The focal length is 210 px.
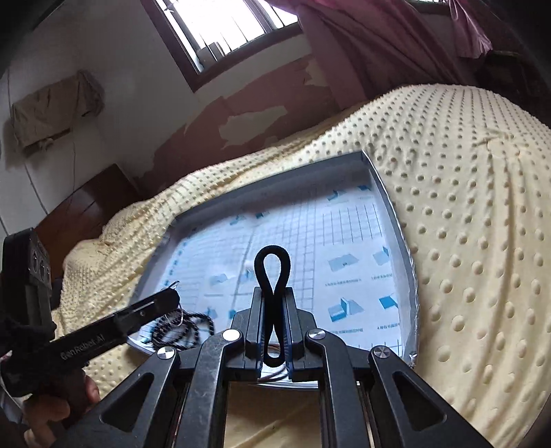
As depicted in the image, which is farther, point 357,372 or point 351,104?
point 351,104

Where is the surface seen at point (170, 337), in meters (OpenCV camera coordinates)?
(-0.122, 0.116, 0.214)

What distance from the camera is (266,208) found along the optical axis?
0.980ft

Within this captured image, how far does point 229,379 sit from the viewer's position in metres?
0.066

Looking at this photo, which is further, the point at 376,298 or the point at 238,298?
the point at 238,298

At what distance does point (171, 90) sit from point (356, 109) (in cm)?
96.4

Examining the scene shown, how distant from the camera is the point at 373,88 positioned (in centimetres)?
63.3

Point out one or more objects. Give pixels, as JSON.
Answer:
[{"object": "black hair tie", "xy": [272, 275]}]

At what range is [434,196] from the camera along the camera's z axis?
16.4 centimetres

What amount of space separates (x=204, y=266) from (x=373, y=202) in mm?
226

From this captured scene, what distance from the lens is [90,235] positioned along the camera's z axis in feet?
3.144

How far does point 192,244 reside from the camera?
0.327 m

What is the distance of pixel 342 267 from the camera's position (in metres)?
0.182

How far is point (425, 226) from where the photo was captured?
15.5 cm

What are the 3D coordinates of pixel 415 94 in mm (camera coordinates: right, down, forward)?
(274, -279, 263)

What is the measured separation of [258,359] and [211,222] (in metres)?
0.297

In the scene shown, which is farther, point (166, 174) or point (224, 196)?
point (166, 174)

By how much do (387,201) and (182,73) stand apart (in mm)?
1201
